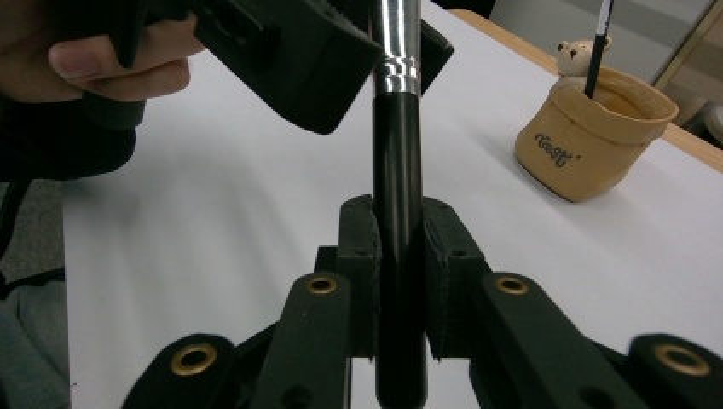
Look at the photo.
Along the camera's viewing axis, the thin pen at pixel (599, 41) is 22.1 centimeters out.
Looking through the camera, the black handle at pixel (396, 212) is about 7.9 centimeters away.
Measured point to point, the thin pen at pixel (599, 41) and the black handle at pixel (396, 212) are 22.0 centimeters apart.
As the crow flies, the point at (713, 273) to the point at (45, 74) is 40.3 centimeters.
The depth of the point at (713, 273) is 25.2 centimeters.
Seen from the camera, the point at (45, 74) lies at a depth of 16.0 centimeters.
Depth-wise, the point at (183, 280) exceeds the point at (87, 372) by 3.7 centimeters.
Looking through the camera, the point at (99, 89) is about 15.7 centimeters away.
